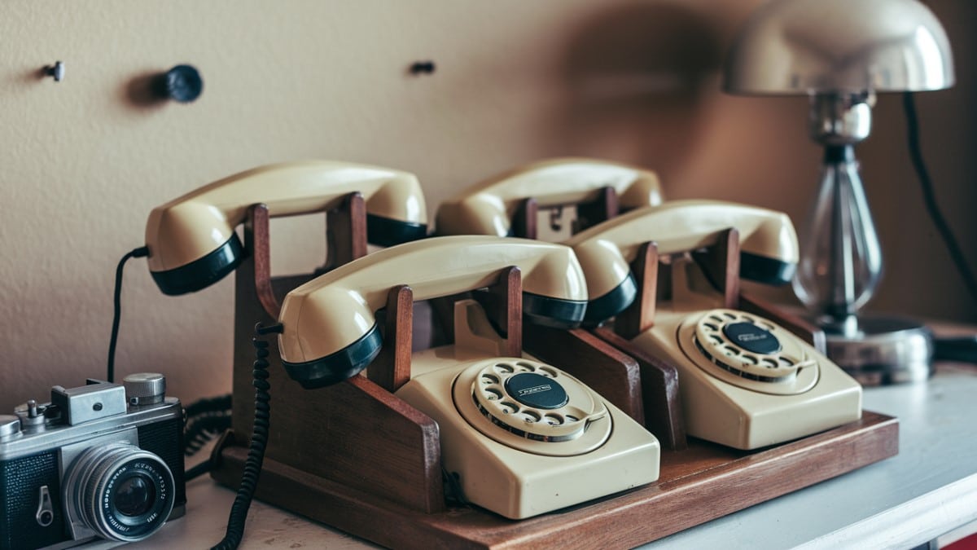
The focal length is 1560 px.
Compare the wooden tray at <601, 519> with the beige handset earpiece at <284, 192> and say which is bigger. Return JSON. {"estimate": "wooden tray"}
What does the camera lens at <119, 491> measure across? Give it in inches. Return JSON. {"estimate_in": 2.4}
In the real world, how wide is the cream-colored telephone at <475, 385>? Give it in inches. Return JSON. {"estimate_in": 6.4}
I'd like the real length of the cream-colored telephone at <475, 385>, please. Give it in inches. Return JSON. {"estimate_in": 9.8}
